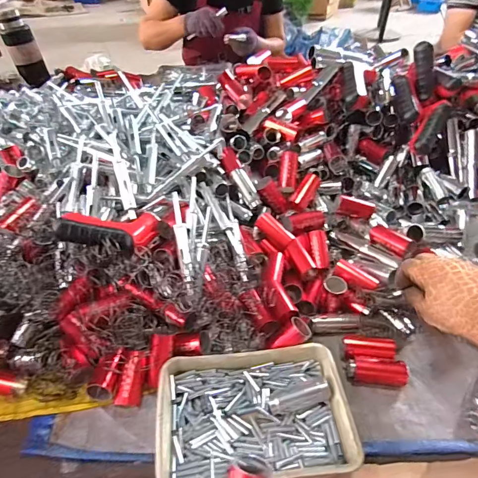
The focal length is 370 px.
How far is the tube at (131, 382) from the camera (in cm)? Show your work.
Endpoints: (140, 350), (126, 407)
Actual span ≈ 6.9 cm
Apparent span = √((140 - 126)² + (407 - 350)²) = 59 px
Depth = focal length × actual span / apparent span = 370 × 6.9 / 59 = 43.3 cm
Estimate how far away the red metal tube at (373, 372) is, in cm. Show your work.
Endpoints: (346, 368), (408, 375)
Actual span ≈ 7.7 cm
Apparent span = √((408 - 346)² + (375 - 368)²) = 62 px
Depth = focal length × actual span / apparent span = 370 × 7.7 / 62 = 46.0 cm
